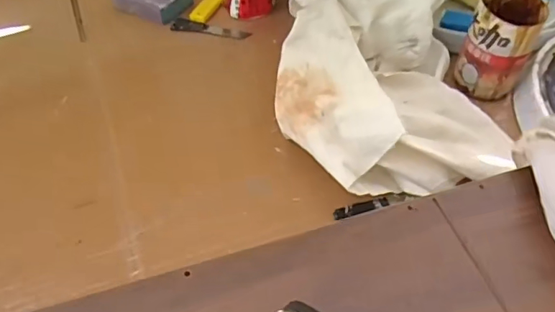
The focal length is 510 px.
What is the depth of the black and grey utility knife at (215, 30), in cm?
68.4
